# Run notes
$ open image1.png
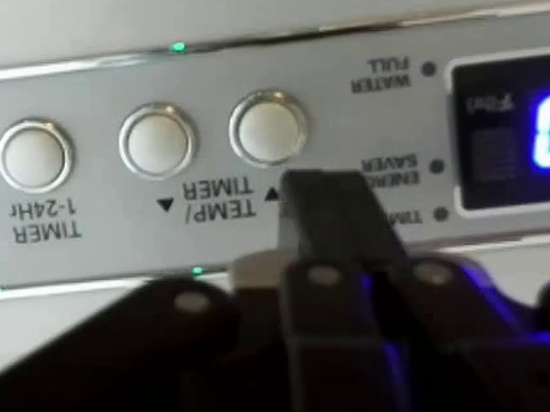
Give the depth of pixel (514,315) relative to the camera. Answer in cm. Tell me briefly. From the lens, pixel (514,315) is about 12.7 centimetres away.
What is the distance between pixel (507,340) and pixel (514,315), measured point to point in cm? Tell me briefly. Pixel (507,340) and pixel (514,315) sit about 1.5 centimetres from each other.
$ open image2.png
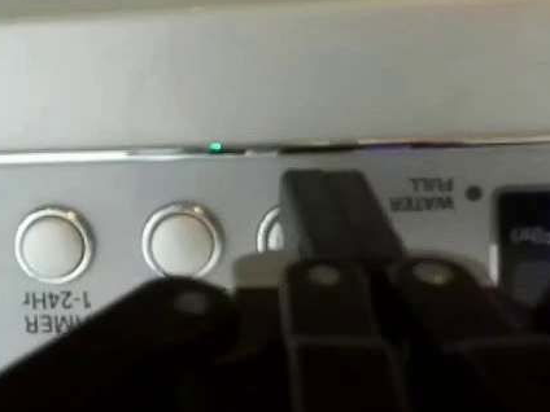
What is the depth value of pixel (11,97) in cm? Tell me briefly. The picture puts pixel (11,97) at a depth of 18.1 centimetres.
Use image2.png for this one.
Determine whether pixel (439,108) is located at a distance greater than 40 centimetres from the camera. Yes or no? no
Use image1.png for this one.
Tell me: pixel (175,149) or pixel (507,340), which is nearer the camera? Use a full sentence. Measured from the camera, the closer of pixel (175,149) and pixel (507,340) is pixel (507,340).
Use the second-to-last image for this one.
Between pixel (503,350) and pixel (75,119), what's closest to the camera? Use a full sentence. Out of pixel (503,350) and pixel (75,119), closest to the camera is pixel (503,350).
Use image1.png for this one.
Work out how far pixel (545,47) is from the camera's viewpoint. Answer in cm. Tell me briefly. Pixel (545,47) appears at a camera distance of 19.2 centimetres.
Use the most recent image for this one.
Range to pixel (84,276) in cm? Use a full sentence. Seen from the camera, pixel (84,276) lies at a depth of 18.9 centimetres.
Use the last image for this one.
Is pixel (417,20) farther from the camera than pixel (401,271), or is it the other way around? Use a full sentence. From the camera's viewpoint, the farther of pixel (417,20) and pixel (401,271) is pixel (417,20).
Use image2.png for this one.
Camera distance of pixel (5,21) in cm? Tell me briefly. The distance between the lens and pixel (5,21) is 17.8 centimetres.
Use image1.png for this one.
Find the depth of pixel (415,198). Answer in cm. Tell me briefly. Pixel (415,198) lies at roughly 20.0 centimetres from the camera.
